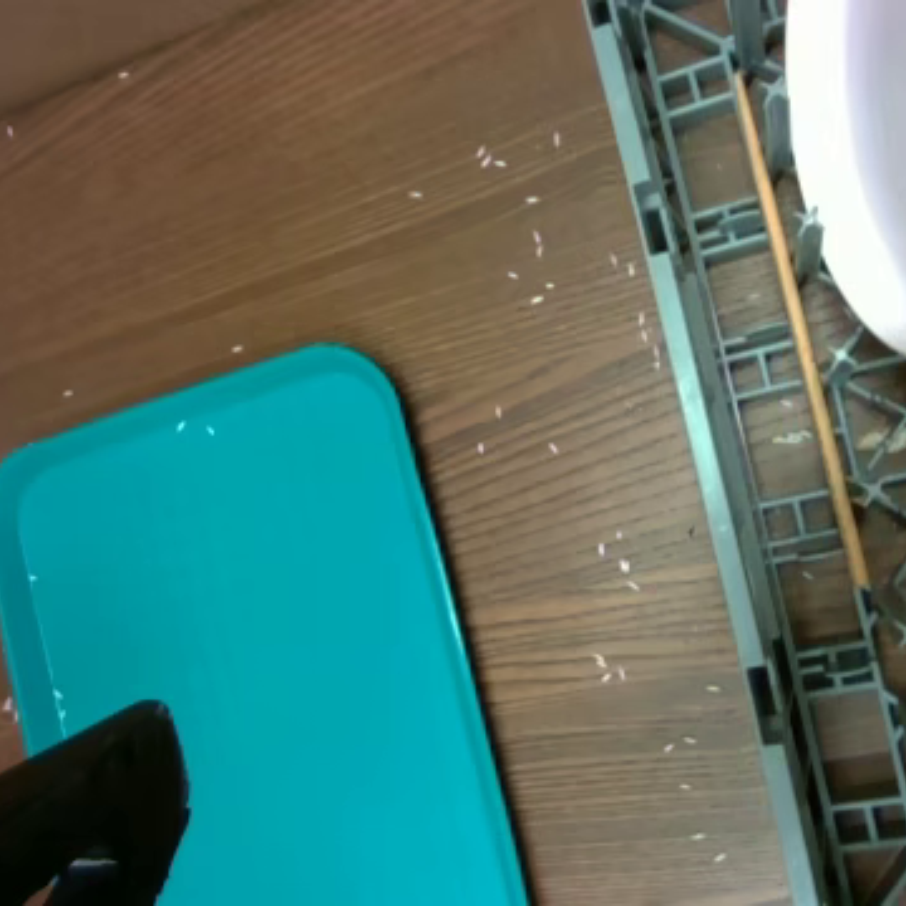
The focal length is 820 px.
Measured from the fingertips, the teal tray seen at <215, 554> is 44.1 centimeters away.
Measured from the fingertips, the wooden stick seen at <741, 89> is 36.0 centimeters away.
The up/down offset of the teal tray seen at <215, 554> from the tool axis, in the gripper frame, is 18.5 centimeters down.
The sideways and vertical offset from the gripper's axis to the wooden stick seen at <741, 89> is 7.8 centimeters to the right and 6.7 centimeters up.
